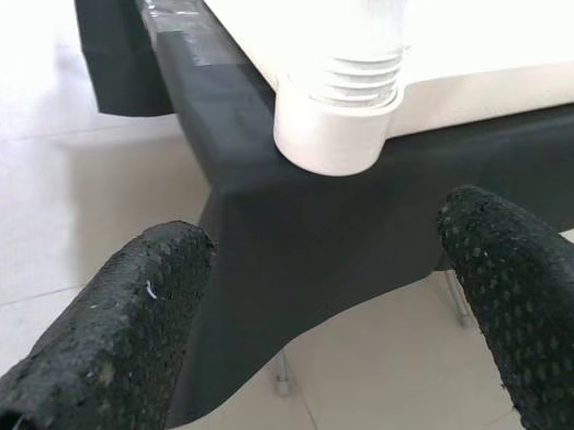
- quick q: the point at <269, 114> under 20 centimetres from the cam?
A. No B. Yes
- A
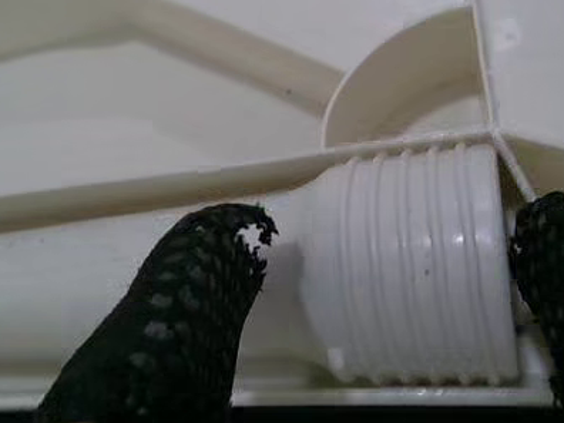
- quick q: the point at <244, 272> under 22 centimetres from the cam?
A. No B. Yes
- B
